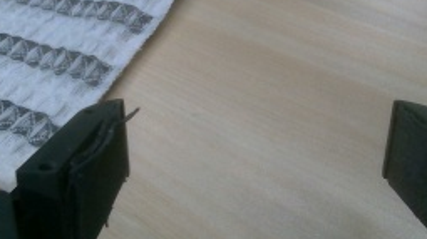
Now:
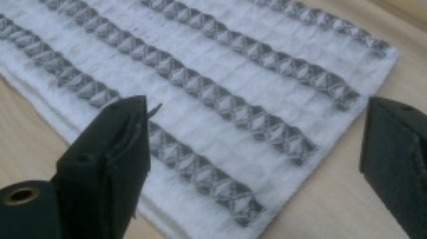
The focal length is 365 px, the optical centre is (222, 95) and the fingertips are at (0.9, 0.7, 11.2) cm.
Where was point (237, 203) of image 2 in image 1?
[34, 129]
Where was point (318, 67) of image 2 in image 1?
[115, 3]
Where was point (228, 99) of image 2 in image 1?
[35, 49]
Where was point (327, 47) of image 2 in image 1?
out of view
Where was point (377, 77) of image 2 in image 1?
out of view
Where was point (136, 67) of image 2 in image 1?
out of view
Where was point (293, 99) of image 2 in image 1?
[92, 34]
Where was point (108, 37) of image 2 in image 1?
out of view
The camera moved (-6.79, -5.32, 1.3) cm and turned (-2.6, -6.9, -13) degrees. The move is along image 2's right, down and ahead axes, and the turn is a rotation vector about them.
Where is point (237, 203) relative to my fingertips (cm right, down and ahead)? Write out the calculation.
Same point in image 1: (34, 129)
Lens distortion: small
With the camera's turn undone = (34, 129) rotated by (2.6, 6.9, 13) degrees = (86, 75)
Disparity in x = 86 − 237 = -151 px
Pixels from centre = 86 − 222 = -136 px
Depth = (focal length × move right − pixels from centre × move ahead) / disparity = (365 × (-6.79) − (-136) × 1.3) / (-151) = (-2478.35 − (-176.8)) / (-151) = -2301.55 / (-151) = 15.2 cm
Right of the camera = (x − centre x) × depth / focal length = (237 − 222) × 15.2 / 365 = 0.6 cm
Down from the camera = (y − centre y) × depth / focal length = (203 − 95) × 15.2 / 365 = 4.5 cm
From the fingertips = (right, down, depth) − fingertips = (0.6, 4.5, 15.2) − (0.9, 0.7, 11.2) = (-0.3, 3.8, 4.0) cm
Is that point where the fingertips would close? no
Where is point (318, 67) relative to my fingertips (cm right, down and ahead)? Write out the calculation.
Same point in image 1: (115, 3)
Lens distortion: small
With the camera's turn undone = (115, 3) rotated by (2.6, 6.9, 13) degrees = (185, -29)
Disparity in x = 185 − 318 = -133 px
Pixels from centre = 185 − 222 = -37 px
Depth = (focal length × move right − pixels from centre × move ahead) / disparity = (365 × (-6.79) − (-37) × 1.3) / (-133) = (-2478.35 − (-48.1)) / (-133) = -2430.25 / (-133) = 18.3 cm
Right of the camera = (x − centre x) × depth / focal length = (318 − 222) × 18.3 / 365 = 4.8 cm
Down from the camera = (y − centre y) × depth / focal length = (67 − 95) × 18.3 / 365 = -1.4 cm
From the fingertips = (right, down, depth) − fingertips = (4.8, -1.4, 18.3) − (0.9, 0.7, 11.2) = (3.9, -2.1, 7.1) cm
Is that point where the fingertips would close? no
